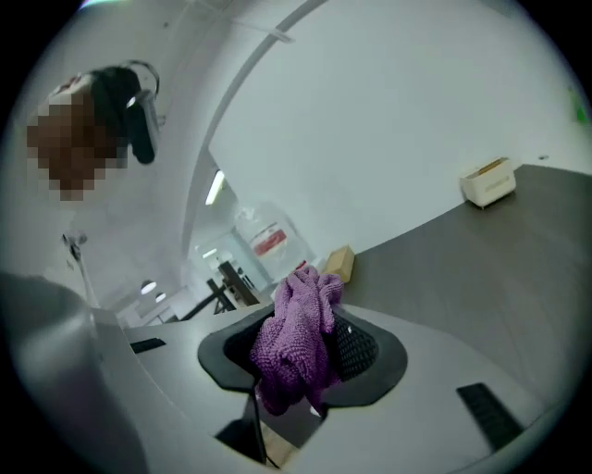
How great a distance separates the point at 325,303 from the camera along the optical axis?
0.314ft

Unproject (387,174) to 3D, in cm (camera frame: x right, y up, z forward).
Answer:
(37.9, 27.3, 54.1)

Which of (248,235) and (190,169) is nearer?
(248,235)

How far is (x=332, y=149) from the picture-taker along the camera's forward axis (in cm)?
60.4

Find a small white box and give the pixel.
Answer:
(487, 181)

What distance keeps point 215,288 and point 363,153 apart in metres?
3.522

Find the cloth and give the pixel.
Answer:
(302, 338)

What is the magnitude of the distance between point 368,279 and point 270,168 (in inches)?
31.69

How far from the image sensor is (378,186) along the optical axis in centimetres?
57.9

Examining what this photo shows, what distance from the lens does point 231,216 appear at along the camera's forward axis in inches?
155.14

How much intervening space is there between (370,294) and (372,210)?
40.3 cm

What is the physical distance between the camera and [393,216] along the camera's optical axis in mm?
599

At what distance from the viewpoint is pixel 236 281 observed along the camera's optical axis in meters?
1.902

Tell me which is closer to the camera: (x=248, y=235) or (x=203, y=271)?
(x=248, y=235)

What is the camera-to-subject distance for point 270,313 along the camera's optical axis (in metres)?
0.088

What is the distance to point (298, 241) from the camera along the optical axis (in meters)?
0.800

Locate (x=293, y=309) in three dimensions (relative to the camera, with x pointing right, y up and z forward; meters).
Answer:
(-0.006, -0.049, 0.086)

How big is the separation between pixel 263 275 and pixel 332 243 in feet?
13.288

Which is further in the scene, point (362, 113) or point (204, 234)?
point (204, 234)
